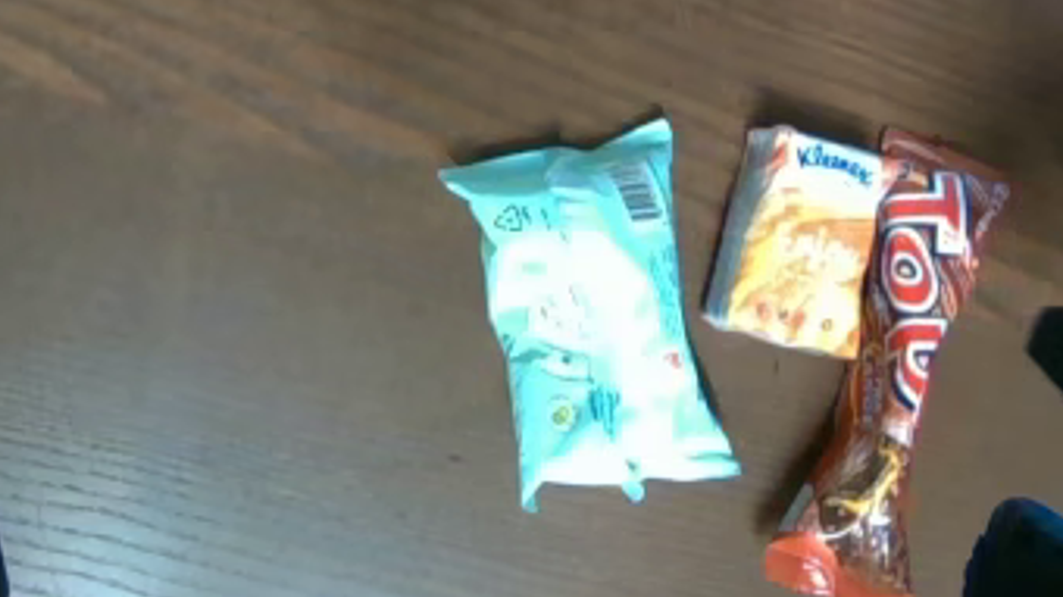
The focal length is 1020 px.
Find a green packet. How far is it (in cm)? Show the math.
Location: (573, 207)
Endpoints: (554, 147), (637, 497)
Size in the image = √((637 - 554)² + (497 - 147)²) = 360 px
Real size ≈ 12.2 cm
Distance = focal length · real size / size in the image = 1020 · 12.2 / 360 = 34.6 cm
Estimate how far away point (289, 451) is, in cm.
34.8
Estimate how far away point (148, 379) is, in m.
0.341
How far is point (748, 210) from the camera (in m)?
0.356
